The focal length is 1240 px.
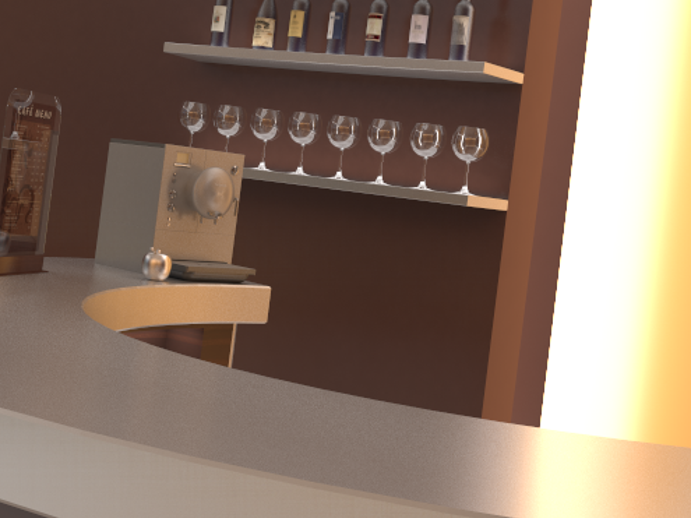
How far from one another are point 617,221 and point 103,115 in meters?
2.05

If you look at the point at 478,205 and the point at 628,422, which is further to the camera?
the point at 628,422

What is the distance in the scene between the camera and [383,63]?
13.4 feet

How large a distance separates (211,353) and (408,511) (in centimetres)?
212

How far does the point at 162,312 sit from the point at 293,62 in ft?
5.05

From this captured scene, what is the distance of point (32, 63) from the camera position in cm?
500

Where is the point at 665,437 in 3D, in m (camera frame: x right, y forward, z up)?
(1.15, 4.49, -0.64)

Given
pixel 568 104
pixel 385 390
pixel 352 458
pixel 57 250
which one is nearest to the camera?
pixel 352 458

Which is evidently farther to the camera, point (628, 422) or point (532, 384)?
point (532, 384)

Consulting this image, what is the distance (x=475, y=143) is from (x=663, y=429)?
52.8 inches

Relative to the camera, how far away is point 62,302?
2.40 meters

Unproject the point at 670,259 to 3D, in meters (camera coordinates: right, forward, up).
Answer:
(1.19, 4.50, 0.00)

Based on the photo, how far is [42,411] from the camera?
54.7 inches

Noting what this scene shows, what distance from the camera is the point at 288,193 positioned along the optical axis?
457cm

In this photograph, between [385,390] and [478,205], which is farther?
[385,390]

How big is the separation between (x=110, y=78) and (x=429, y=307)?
1.63m

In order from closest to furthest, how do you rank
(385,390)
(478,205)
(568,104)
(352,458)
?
(352,458) → (478,205) → (385,390) → (568,104)

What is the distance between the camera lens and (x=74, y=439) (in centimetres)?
132

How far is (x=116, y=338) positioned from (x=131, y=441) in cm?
74

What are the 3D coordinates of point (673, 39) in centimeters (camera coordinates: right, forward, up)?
(122, 453, 81)

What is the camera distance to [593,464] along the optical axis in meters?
1.47

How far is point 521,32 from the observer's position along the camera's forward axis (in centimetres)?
405

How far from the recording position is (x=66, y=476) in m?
1.33
